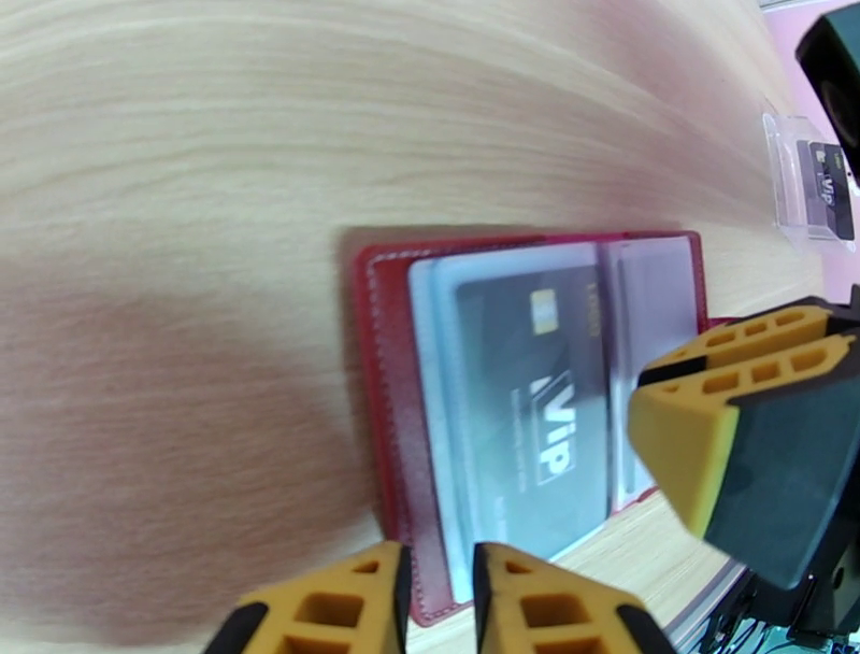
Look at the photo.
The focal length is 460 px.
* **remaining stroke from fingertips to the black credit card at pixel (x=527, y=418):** 3.5 centimetres
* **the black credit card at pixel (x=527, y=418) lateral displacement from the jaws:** 2.2 centimetres to the right
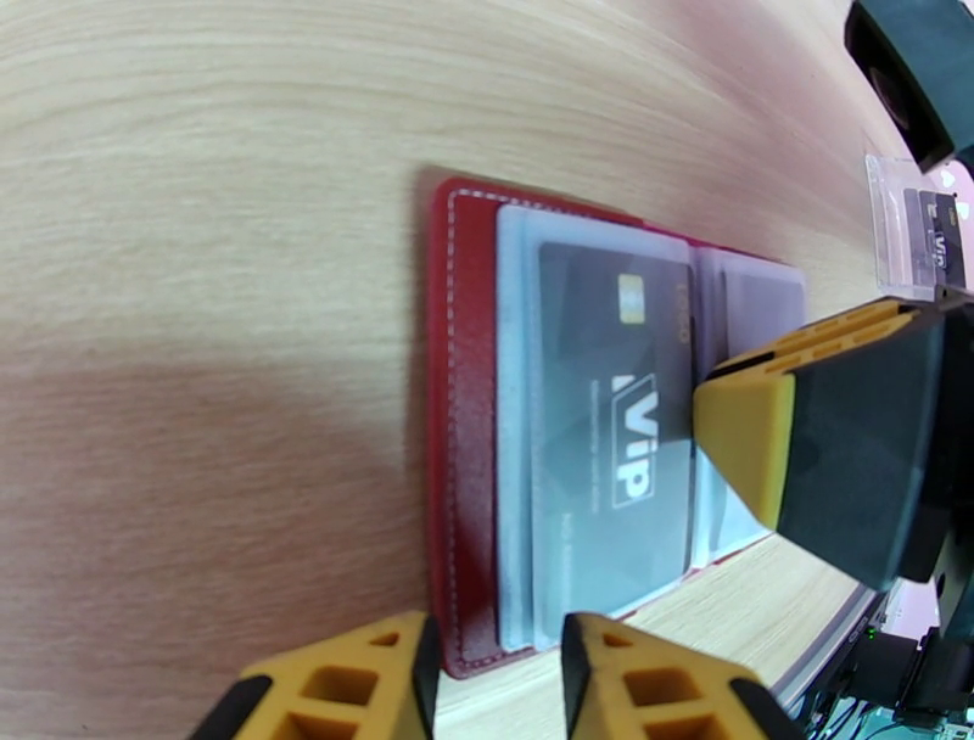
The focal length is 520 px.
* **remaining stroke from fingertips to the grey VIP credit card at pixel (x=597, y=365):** 4.0 centimetres
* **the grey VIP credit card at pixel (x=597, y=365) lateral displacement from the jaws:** 2.0 centimetres to the right
